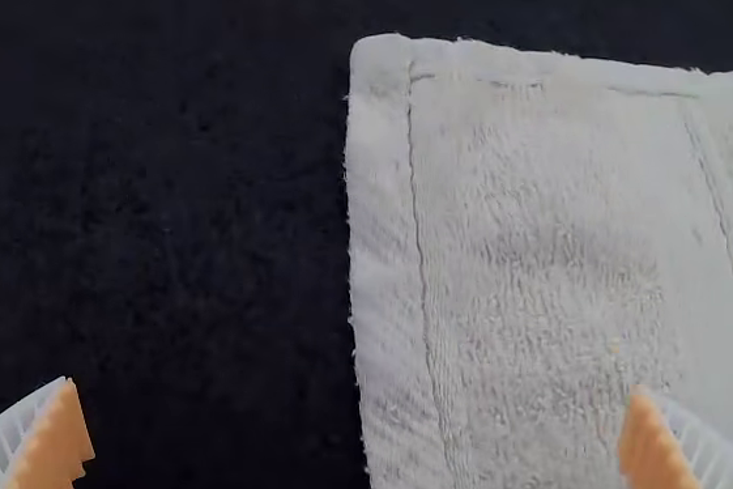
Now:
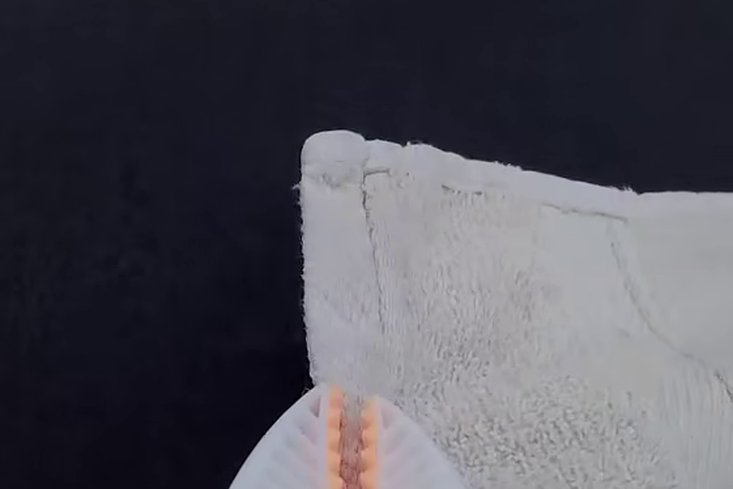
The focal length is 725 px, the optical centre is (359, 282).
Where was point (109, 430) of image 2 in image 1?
[164, 255]
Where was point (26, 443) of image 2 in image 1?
[53, 270]
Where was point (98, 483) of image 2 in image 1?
[141, 322]
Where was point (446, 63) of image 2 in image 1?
out of view
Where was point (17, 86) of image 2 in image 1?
out of view
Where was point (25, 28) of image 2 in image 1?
out of view
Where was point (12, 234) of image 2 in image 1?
[74, 39]
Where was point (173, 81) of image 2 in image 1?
out of view
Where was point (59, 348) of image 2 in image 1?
[113, 157]
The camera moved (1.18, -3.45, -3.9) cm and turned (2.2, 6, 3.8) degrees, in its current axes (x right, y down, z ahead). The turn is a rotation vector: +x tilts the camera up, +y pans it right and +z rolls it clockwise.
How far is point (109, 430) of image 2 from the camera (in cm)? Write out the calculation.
Match in image 1: (164, 255)
Lens distortion: too large to triangulate
Depth ~ 17.0 cm
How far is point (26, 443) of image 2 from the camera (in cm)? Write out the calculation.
Match in image 1: (53, 270)
Lens distortion: too large to triangulate
Depth ~ 16.4 cm
